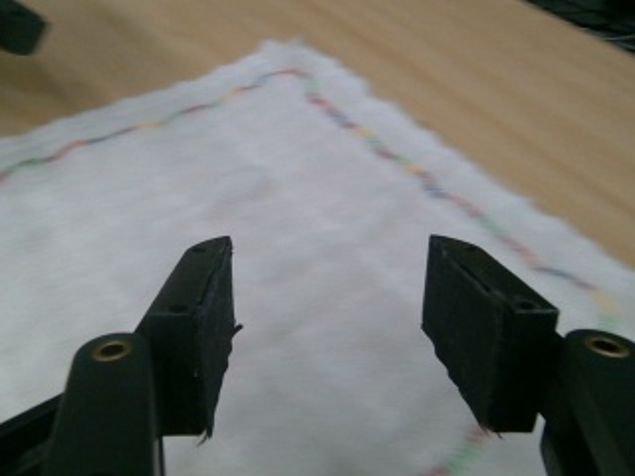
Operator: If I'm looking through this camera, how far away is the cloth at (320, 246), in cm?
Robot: ~20.2 cm
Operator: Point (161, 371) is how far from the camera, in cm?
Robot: ~6.9 cm
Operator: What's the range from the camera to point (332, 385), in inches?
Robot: ~6.6 in
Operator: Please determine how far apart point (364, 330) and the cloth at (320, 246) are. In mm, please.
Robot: ~44 mm
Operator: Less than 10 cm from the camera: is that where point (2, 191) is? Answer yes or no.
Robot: no
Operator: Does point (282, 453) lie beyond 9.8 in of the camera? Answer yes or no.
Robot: no
